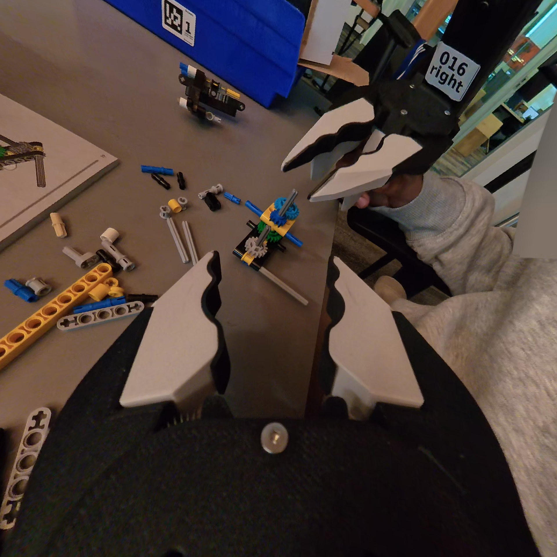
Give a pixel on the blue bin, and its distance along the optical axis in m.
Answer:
[247, 45], 0.281 m

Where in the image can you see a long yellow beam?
(51,310)

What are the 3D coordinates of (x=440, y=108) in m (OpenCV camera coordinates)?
(0.139, -0.146, 0.201)

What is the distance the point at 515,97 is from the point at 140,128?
16.775ft

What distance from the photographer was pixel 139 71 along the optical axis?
252 mm

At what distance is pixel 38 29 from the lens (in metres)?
0.22

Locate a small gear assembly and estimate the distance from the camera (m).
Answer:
(268, 232), 0.165 m

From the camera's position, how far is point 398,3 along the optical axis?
10.619ft

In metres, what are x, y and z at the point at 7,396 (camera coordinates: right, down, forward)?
(-0.121, 0.053, 0.105)

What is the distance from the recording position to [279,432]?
0.05 metres

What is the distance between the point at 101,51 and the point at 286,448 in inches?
14.92

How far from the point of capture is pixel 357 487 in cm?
4.3

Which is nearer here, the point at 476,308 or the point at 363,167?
the point at 363,167

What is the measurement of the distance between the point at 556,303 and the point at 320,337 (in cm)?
15.4

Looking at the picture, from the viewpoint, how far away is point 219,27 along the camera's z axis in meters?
0.28

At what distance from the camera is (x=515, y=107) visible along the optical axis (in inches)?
125.77

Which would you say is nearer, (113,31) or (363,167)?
(363,167)

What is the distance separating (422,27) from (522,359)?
280.4cm

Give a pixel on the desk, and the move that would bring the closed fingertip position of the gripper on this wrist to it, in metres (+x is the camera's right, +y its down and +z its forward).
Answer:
[90,99], offset (-0.164, -0.142, 0.052)

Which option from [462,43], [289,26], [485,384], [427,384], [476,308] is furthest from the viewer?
[289,26]

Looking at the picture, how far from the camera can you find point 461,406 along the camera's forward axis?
60 mm
